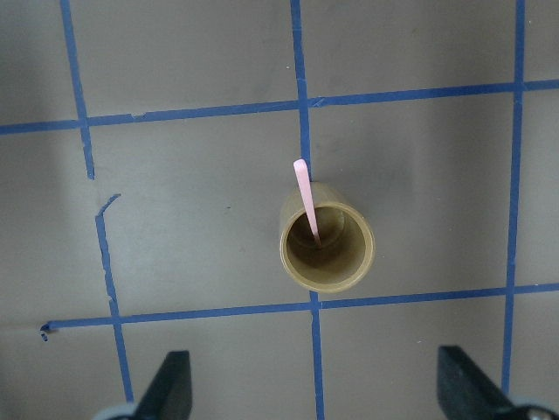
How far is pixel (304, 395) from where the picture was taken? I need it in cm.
roughly 52.0 centimeters

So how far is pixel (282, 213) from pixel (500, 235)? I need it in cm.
roughly 26.1 centimeters

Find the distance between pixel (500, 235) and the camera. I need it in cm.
roughly 47.5 centimeters

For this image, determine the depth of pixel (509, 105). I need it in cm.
roughly 44.4 centimeters

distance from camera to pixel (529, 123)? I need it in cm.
roughly 44.8 centimeters

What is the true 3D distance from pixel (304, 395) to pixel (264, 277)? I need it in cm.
roughly 16.8 centimeters

